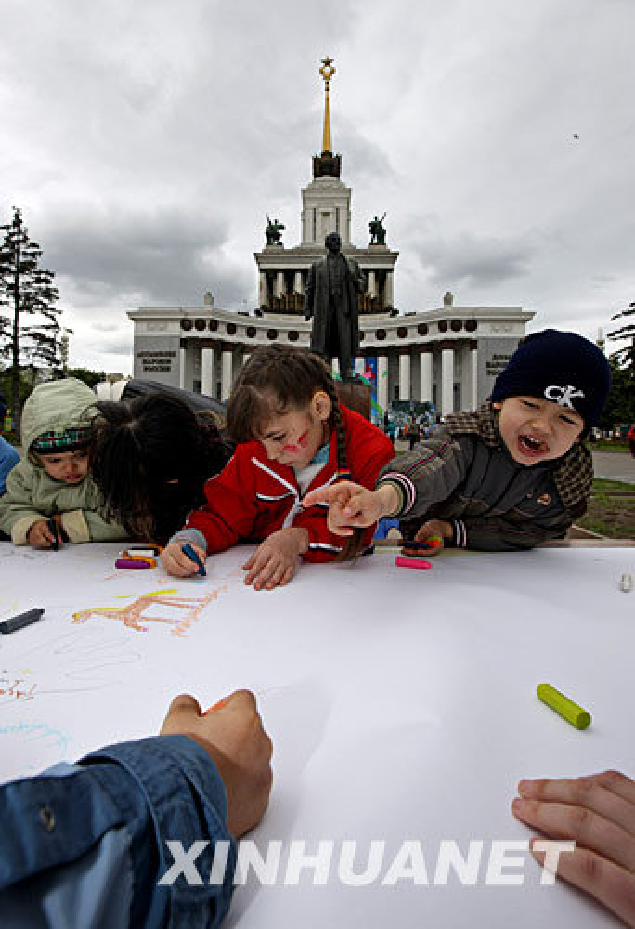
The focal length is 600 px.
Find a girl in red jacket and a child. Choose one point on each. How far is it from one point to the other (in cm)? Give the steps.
Girl in red jacket: at (281, 471), depth ≈ 118.2 cm
Child: at (496, 459), depth ≈ 112.2 cm
Difference in the image plane ≈ 40.4 cm
Depth difference = 118.2 − 112.2 = 6.0 cm
Straight-line distance = √(difference in the image plane² + depth difference²) = √(40.4² + 6.0²) = 40.8 cm
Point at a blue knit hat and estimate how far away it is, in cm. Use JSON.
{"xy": [557, 374], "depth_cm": 102.3}
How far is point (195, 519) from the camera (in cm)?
118.8
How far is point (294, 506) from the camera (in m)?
1.216
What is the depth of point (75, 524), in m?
1.239
